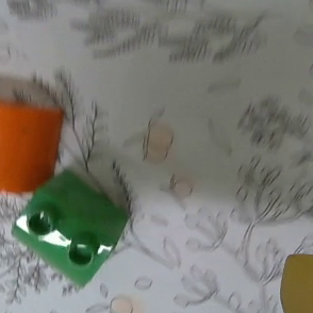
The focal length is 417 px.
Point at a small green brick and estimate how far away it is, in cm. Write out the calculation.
Position in the image: (68, 227)
Endpoints: (32, 196), (110, 253)
Span in pixels = √((110 - 32)² + (253 - 196)²) = 97 px
True span ≈ 3.1 cm
Distance = focal length · true span / span in pixels = 417 · 3.1 / 97 = 13.3 cm
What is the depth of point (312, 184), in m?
0.15
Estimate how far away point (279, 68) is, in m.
0.14
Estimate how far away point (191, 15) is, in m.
0.15
